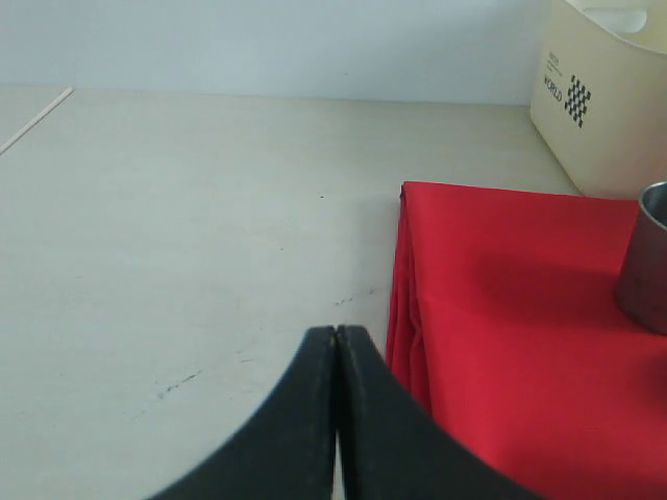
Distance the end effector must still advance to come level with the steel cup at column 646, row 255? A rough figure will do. Approx. 19 centimeters.
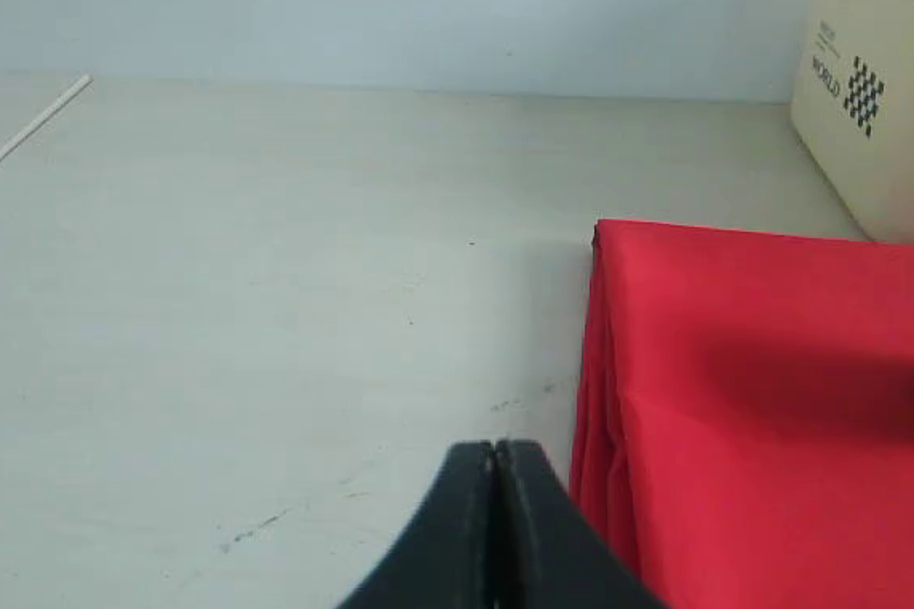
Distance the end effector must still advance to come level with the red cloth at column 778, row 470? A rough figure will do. Approx. 17 centimeters.
